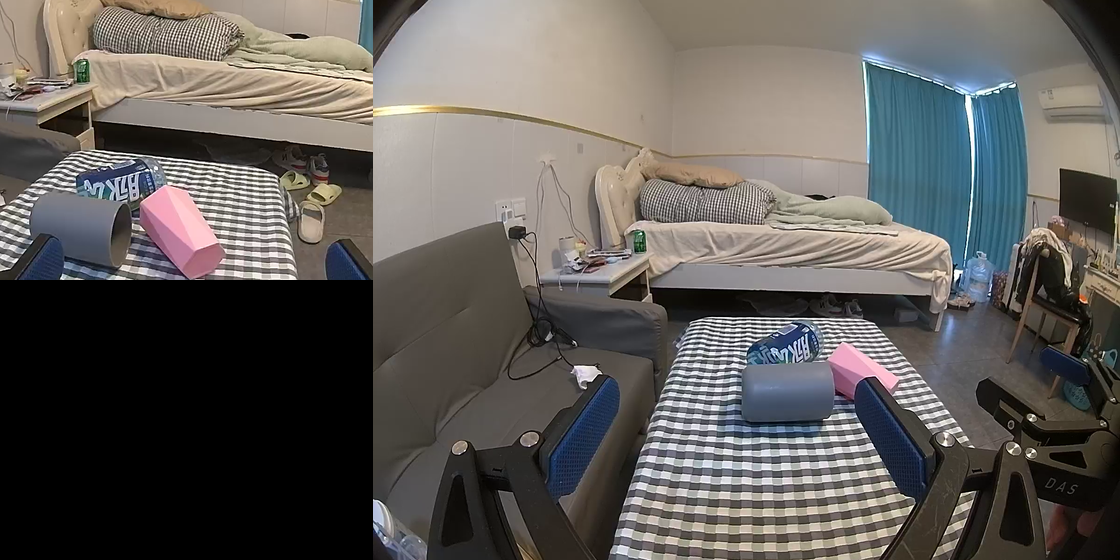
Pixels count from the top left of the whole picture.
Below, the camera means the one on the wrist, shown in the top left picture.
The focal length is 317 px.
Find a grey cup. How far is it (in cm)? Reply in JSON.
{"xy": [81, 229], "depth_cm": 29.1}
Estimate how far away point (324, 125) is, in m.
1.418
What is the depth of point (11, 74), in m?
1.202
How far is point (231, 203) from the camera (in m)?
0.460
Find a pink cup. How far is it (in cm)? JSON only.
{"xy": [181, 232], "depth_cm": 30.8}
